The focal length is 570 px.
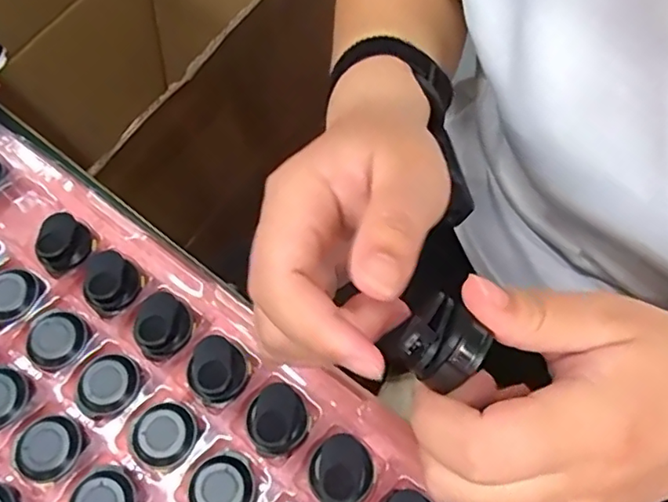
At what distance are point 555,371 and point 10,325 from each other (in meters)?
0.253

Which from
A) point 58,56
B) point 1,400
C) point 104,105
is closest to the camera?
point 1,400

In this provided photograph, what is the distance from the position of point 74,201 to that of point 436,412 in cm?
24.4

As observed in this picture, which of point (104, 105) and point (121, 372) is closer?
point (121, 372)

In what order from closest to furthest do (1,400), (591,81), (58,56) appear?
(591,81)
(1,400)
(58,56)

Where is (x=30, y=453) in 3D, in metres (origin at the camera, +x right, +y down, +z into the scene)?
(-0.136, 0.091, 0.258)

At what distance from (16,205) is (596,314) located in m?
0.308

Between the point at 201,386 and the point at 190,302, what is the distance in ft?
0.165

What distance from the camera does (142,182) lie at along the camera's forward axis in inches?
21.66

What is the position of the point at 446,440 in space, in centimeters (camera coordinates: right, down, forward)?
(3.3, 5.5, 16.7)

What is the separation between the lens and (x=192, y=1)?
2.848 ft

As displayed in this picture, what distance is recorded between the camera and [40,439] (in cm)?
25.9

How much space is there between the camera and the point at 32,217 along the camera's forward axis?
1.085 feet

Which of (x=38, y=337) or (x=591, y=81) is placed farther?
(x=38, y=337)

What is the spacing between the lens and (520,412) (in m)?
0.166

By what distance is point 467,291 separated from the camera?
7.17 inches

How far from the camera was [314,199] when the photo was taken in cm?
19.1

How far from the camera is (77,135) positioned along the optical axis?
3.269 feet

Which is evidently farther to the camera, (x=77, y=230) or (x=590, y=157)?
(x=77, y=230)

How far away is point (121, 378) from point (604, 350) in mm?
209

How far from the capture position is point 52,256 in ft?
0.960

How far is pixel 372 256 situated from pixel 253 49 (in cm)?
49.5

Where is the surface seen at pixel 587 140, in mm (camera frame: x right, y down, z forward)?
(113, -49, 257)
